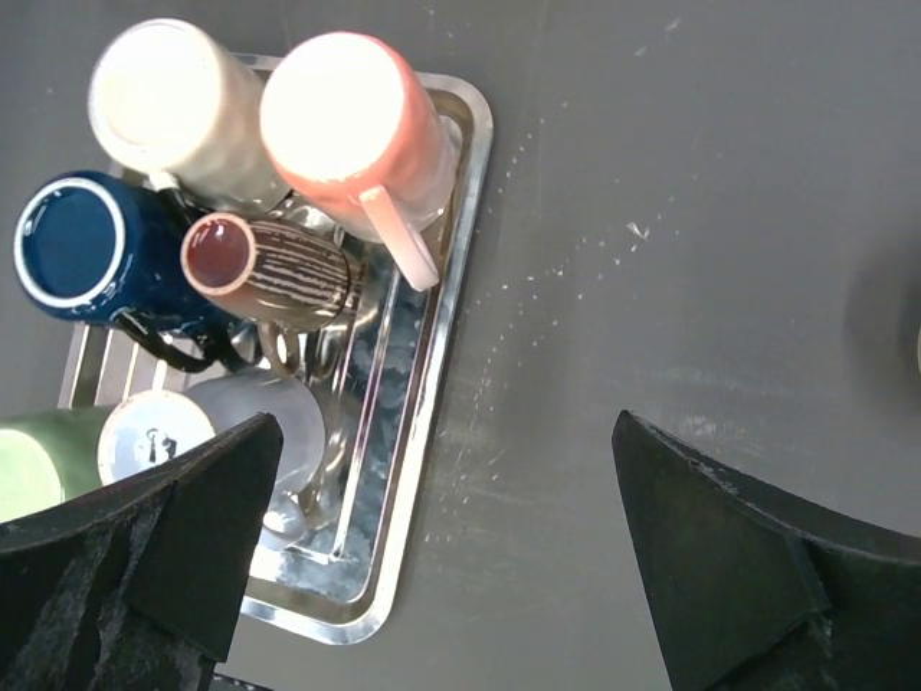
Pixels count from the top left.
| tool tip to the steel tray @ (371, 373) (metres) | 0.207 |
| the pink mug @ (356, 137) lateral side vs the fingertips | left |
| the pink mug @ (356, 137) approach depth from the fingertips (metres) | 0.163 |
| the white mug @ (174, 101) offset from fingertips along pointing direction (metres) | 0.203 |
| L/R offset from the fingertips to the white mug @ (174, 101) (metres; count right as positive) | -0.143 |
